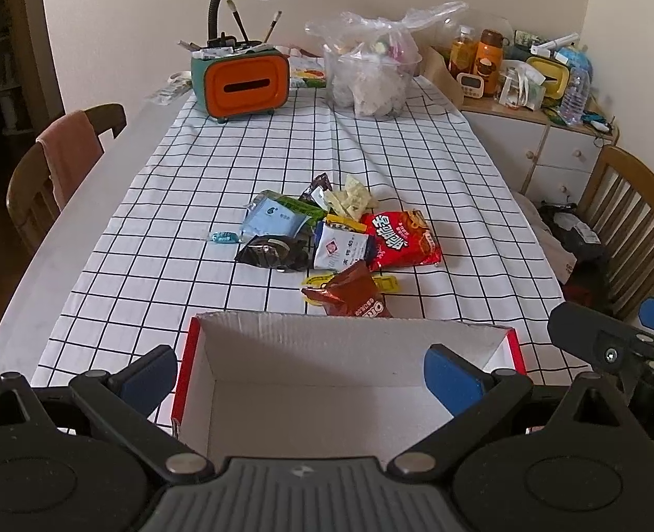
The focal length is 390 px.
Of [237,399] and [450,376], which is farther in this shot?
[237,399]

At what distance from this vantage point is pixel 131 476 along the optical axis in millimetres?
53

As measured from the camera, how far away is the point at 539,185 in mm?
1062

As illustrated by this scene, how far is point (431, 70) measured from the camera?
3.350ft

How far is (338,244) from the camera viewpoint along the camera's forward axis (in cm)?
48.7

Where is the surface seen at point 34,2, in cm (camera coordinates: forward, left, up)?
(156.8, 190.2, 174.5)

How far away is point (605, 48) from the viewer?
0.90 metres

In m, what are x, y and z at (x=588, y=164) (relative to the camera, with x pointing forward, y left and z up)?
(0.999, -0.831, 0.311)

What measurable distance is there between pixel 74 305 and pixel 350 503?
48.2 cm

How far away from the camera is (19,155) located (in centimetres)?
210.0

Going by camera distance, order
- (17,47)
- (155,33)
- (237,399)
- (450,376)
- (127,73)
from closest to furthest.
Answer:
(450,376), (237,399), (155,33), (127,73), (17,47)

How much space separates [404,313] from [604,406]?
391 mm

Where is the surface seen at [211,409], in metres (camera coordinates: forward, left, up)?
(0.348, 0.109, -0.140)

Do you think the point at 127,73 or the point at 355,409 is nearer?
the point at 355,409

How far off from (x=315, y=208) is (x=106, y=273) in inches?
12.00

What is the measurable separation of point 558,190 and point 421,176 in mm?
699

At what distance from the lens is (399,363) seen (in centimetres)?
35.4

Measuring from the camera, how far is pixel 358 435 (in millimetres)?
345

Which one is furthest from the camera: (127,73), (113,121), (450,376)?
(127,73)

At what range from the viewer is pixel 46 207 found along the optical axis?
27.59 inches

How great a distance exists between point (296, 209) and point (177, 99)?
1.830 ft

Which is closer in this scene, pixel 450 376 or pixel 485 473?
pixel 485 473

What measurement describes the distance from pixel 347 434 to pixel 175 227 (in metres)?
0.37
